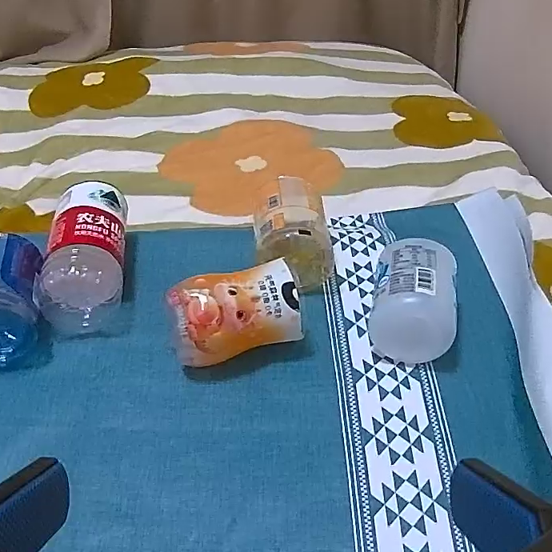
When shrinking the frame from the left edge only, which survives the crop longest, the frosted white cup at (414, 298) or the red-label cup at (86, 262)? The frosted white cup.
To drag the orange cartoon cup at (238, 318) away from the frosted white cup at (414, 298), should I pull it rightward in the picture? No.
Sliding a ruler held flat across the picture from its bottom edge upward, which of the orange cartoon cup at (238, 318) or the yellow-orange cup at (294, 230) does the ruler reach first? The orange cartoon cup.
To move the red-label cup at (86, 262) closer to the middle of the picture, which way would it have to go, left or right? Right.
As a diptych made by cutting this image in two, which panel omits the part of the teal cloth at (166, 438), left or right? Right.
